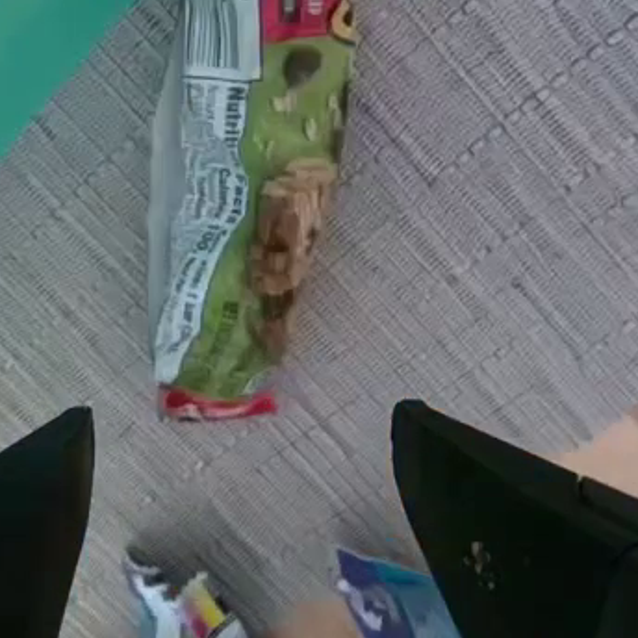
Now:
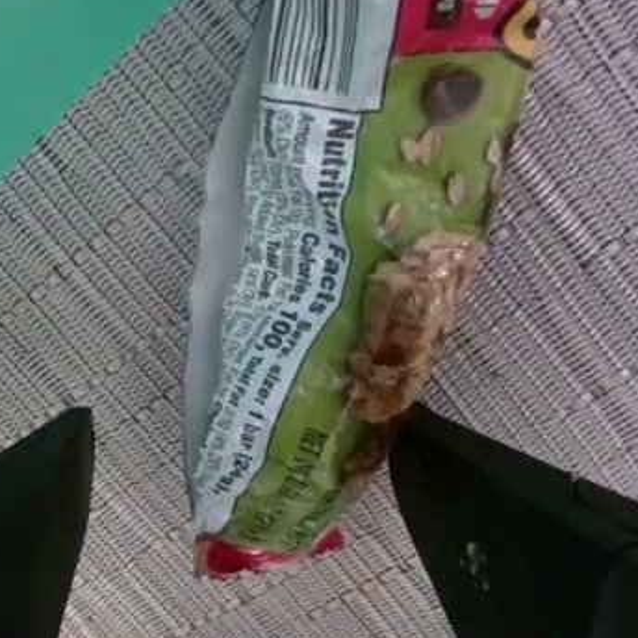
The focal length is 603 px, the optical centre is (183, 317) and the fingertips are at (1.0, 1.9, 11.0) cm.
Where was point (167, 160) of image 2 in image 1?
[127, 126]
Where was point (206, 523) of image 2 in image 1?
[162, 376]
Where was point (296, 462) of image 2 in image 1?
[220, 327]
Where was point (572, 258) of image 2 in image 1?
[421, 179]
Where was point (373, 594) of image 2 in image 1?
[304, 449]
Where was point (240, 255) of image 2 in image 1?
[180, 189]
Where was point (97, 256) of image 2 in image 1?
[81, 201]
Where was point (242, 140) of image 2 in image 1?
[175, 107]
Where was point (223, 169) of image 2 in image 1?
[164, 129]
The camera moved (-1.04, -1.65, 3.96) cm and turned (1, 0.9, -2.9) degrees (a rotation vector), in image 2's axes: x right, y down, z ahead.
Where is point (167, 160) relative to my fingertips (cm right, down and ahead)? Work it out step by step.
Same point in image 1: (127, 126)
Lens distortion: small
Without the rotation = (127, 126) rotated by (-1, -0.9, 2.9) degrees = (127, 134)
Shift in x = 127 - 167 = -40 px
Pixels from centre = 127 - 183 = -56 px
Depth = (focal length * move right - pixels from centre * move ahead) / shift = (603 * (-1.04) - (-56) * 3.96) / (-40) = (-627.12 - (-221.76)) / (-40) = -405.36 / (-40) = 10.1 cm
Right of the camera = (x - centre x) * depth / focal length = (167 - 183) * 10.1 / 603 = -0.3 cm
Down from the camera = (y - centre y) * depth / focal length = (160 - 317) * 10.1 / 603 = -2.6 cm
Offset = (right, down, depth) - fingertips = (-0.3, -2.6, 10.1) - (1.0, 1.9, 11.0) = (-1.3, -4.5, -0.9) cm
Would the fingertips close on that exact spot? no
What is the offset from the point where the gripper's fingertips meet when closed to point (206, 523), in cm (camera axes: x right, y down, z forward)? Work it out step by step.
Same point in image 1: (162, 376)
Lens distortion: small
Without the rotation = (162, 376) rotated by (-1, -0.9, 2.9) degrees = (149, 385)
Shift in y = 385 - 523 = -138 px
Pixels from centre = 385 - 317 = 68 px
Depth = (focal length * move down - pixels from centre * move ahead) / shift = (603 * (-1.65) - 68 * 3.96) / (-138) = (-994.95 - 269.28) / (-138) = -1264.23 / (-138) = 9.2 cm
Right of the camera = (x - centre x) * depth / focal length = (206 - 183) * 9.2 / 603 = 0.4 cm
Down from the camera = (y - centre y) * depth / focal length = (523 - 317) * 9.2 / 603 = 3.1 cm
Offset = (right, down, depth) - fingertips = (0.4, 3.1, 9.2) - (1.0, 1.9, 11.0) = (-0.6, 1.2, -1.8) cm
Would the fingertips close on that exact spot? yes
